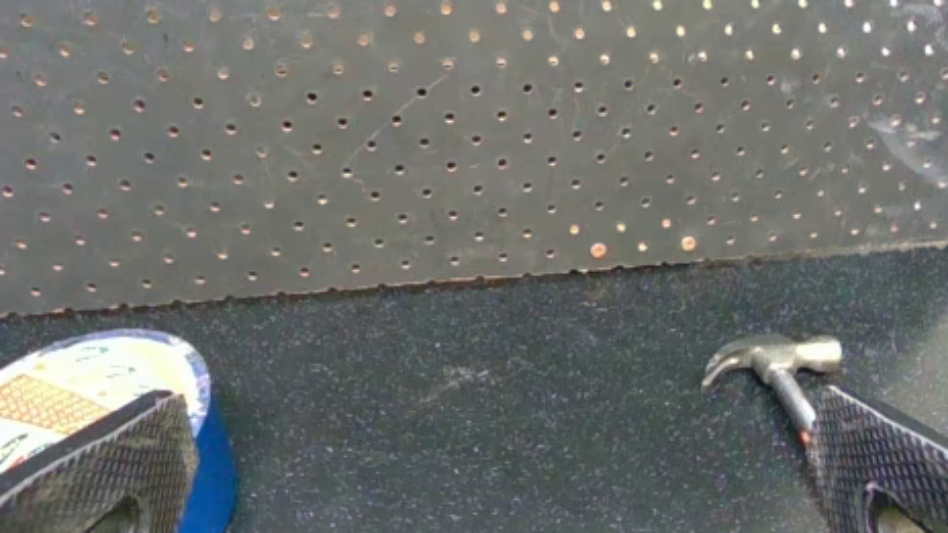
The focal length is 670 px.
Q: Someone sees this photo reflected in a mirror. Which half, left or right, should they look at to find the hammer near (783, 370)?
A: left
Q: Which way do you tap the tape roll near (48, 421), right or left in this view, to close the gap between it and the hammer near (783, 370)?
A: right
